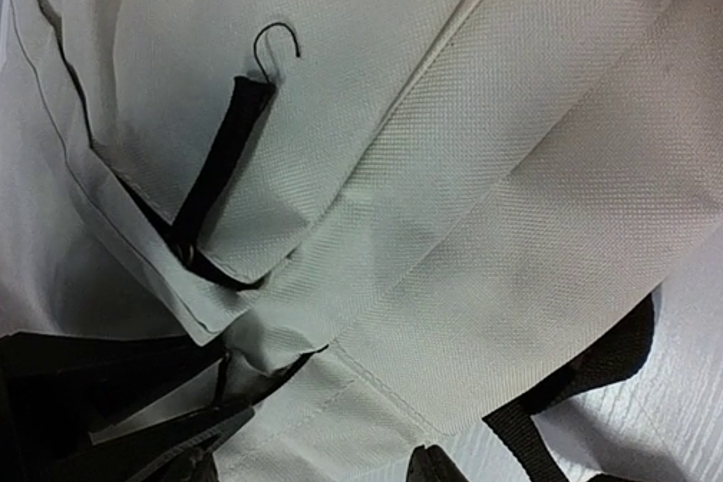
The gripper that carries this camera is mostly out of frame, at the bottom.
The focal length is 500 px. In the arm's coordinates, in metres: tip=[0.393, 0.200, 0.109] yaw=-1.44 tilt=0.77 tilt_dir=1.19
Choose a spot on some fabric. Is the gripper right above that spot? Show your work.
Fabric: pixel (532, 96)
Going straight down, the gripper lands at: (452, 372)
Gap right in the picture ≈ 0.024 m
Gap up in the picture ≈ 0.077 m
Picture right, in the arm's axes = (cos(yaw), sin(yaw)) = (cos(-1.44), sin(-1.44)) = (0.130, -0.991)
Picture up, in the arm's axes = (-sin(yaw), cos(yaw)) = (0.991, 0.130)
Move = gap right × picture right + gap up × picture up = 0.024 × (0.130, -0.991) + 0.077 × (0.991, 0.130) = (0.079, -0.014) m
Target = tip + move = (0.393, 0.200) + (0.079, -0.014) = (0.472, 0.186) m
Length of the move = √(0.079² + (-0.014)²) = 0.080 m
Lined up (within 0.02 m)? 0.080 ≥ 0.02, so no
